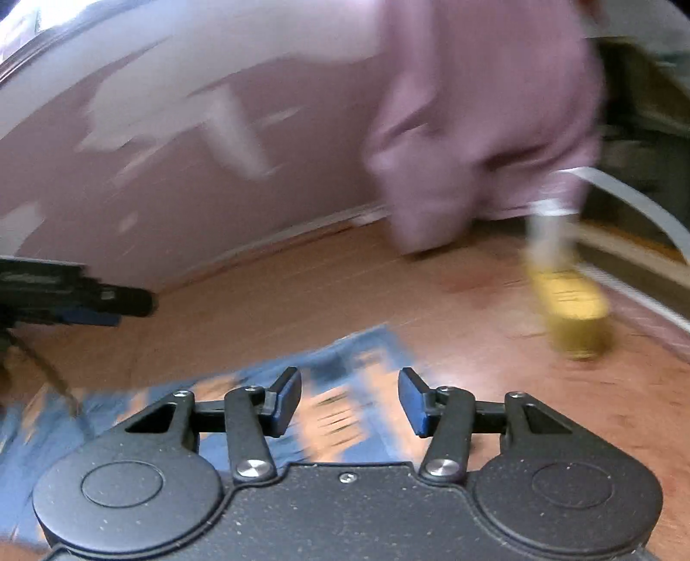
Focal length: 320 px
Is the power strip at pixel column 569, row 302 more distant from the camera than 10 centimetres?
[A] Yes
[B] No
[A]
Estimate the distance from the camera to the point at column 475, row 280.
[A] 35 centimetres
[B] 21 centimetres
[A]
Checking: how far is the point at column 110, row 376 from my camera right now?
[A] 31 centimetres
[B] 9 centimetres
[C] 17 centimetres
[A]
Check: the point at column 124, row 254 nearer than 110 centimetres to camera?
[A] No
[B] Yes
[B]
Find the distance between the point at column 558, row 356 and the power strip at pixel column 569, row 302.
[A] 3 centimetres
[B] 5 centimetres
[B]
